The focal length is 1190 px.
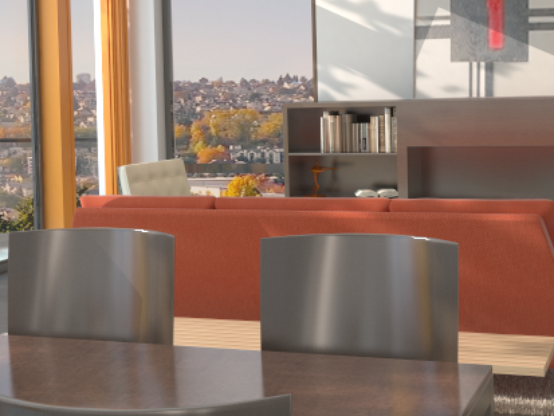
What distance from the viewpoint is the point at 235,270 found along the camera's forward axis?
510 centimetres

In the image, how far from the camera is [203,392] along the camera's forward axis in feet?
8.11

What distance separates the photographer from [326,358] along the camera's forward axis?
275cm

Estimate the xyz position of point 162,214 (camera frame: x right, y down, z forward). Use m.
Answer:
(-0.49, 0.03, 5.12)

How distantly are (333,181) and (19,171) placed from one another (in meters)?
2.56

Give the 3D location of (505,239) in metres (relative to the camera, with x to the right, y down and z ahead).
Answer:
(0.88, 0.12, 4.70)

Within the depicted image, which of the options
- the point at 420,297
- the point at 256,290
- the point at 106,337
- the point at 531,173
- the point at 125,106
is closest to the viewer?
the point at 420,297

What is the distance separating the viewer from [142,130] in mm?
10271

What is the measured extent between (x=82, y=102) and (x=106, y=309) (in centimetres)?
666

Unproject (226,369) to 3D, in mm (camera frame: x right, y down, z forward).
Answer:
(-114, 355, 2660)

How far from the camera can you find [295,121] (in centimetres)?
948

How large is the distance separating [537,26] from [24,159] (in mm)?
3994

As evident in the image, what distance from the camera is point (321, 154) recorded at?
9227 mm

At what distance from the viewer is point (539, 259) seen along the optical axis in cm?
468

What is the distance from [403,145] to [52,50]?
2.77 meters

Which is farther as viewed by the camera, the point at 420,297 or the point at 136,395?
the point at 420,297

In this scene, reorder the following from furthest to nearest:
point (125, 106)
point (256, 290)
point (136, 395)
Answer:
point (125, 106) > point (256, 290) > point (136, 395)

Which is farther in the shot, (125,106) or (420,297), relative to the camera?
(125,106)

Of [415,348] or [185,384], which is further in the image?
[415,348]

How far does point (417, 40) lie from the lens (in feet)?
30.5

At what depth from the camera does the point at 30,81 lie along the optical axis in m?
8.97

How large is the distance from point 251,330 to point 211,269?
45 cm

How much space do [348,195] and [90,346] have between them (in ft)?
22.2
